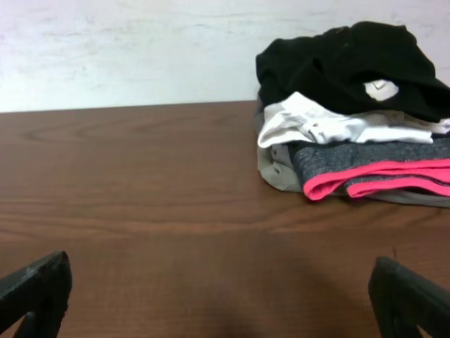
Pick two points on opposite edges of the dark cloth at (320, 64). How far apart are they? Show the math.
Physical size ≈ 22.9 cm
Opposite edges: (256, 59), (434, 74)
Apparent size = √((434 − 256)² + (74 − 59)²) = 179 px
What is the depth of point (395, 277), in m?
0.083
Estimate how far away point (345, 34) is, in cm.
40.9
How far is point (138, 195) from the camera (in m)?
0.371
